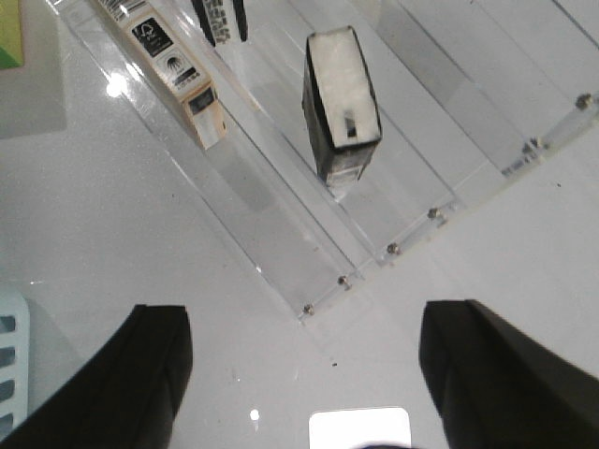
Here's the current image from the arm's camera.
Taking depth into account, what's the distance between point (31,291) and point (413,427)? I'd say 11.1 in.
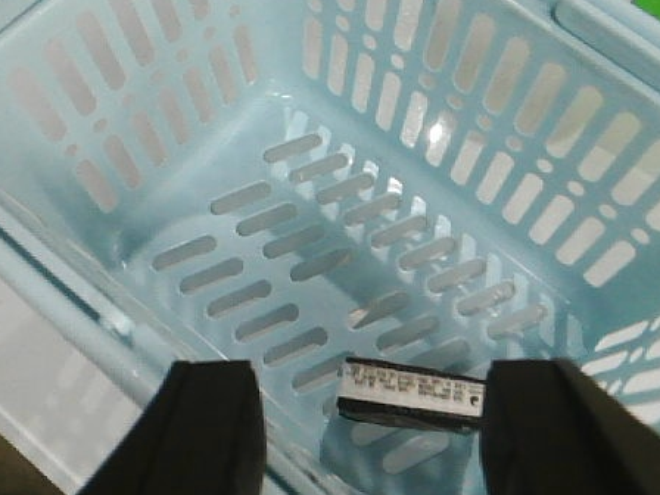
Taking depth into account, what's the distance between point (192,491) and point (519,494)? I'd say 1.5 in.
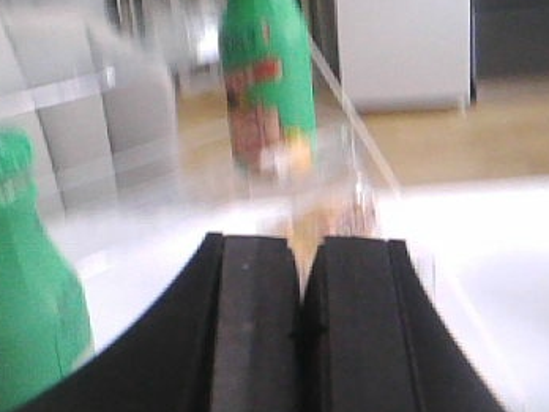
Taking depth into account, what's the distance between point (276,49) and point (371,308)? I'd say 16.7 in.
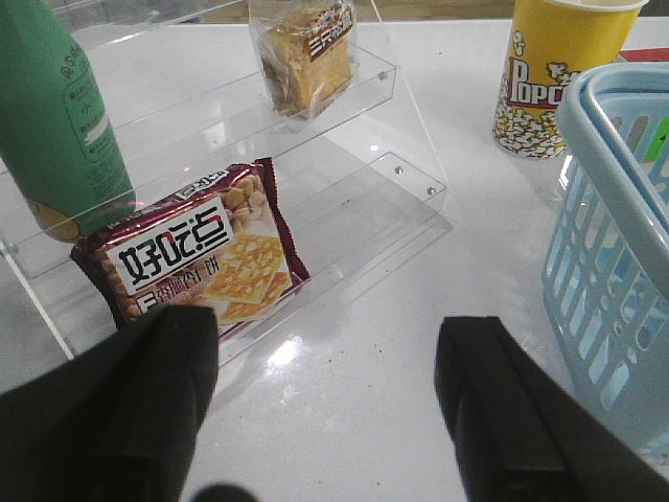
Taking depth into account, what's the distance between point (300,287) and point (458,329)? I'd say 13.2 in.
